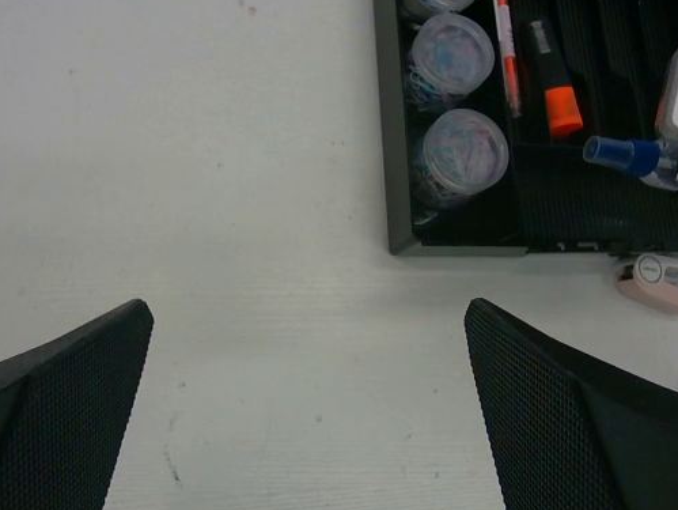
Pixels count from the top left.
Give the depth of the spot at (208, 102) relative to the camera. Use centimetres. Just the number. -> 38.8
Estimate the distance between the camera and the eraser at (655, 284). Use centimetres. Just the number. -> 40.8
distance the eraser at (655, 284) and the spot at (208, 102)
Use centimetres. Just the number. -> 36.6
